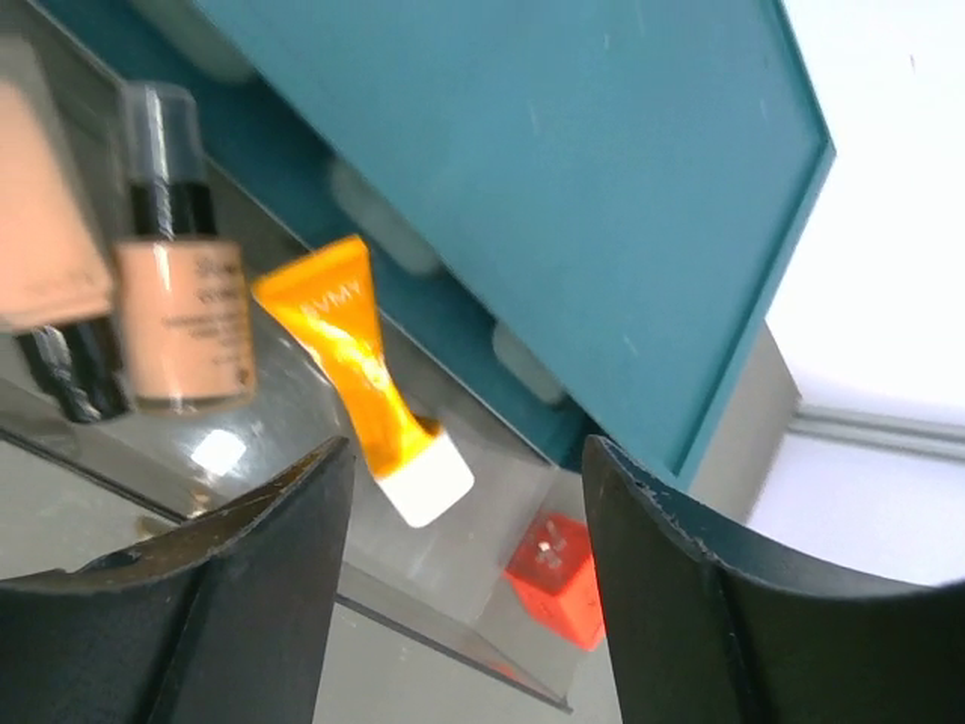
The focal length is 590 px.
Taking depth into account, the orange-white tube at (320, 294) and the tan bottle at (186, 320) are 2 inches apart.
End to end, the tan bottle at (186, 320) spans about 4 inches.
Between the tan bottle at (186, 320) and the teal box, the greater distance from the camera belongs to the teal box.
